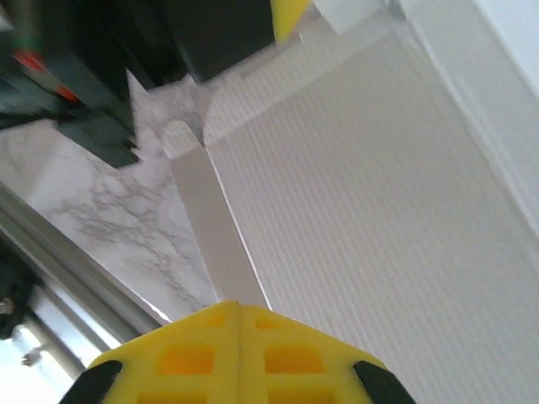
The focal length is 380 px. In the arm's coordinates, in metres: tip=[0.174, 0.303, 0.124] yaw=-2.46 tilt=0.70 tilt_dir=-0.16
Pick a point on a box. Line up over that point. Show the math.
Box: at (361, 182)
Going straight down, the gripper lands at: (349, 263)
Offset right in the picture ≈ 0.007 m
Offset up in the picture ≈ 0.042 m
Picture right, in the arm's axes = (cos(yaw), sin(yaw)) = (cos(-2.46), sin(-2.46)) = (-0.777, -0.630)
Picture up, in the arm's axes = (-sin(yaw), cos(yaw)) = (0.630, -0.777)
Move = offset right · picture right + offset up · picture up = 0.007 · (-0.777, -0.630) + 0.042 · (0.630, -0.777) = (0.021, -0.037) m
New position = tip + move = (0.174, 0.303) + (0.021, -0.037) = (0.195, 0.266) m
Length of the move = √(0.021² + (-0.037)²) = 0.043 m
Lined up to begin with (within 0.02 m)? 0.043 ≥ 0.02, so no
